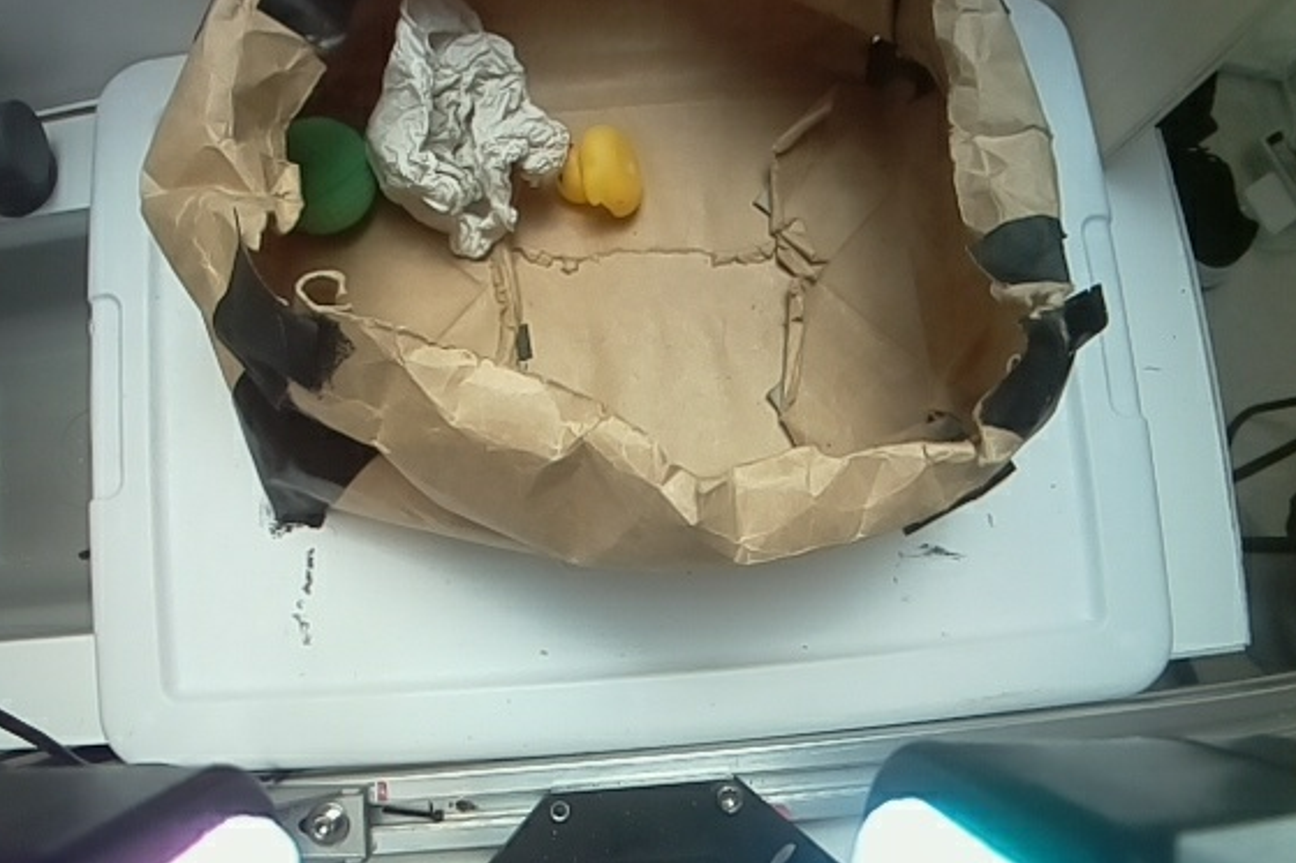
Question: With the yellow toy as the goal, is the required motion of the green ball to the left or to the right in the image?
Answer: right

Question: Toward the yellow toy at 600,172, how far does the white paper at 450,119 need to go in each camera direction: left/right, up/down, forward/back?
Answer: right: 55mm / down: 13mm / forward: 14mm

Question: Would the yellow toy be narrow enough for fingers opened to 59mm?
Answer: yes

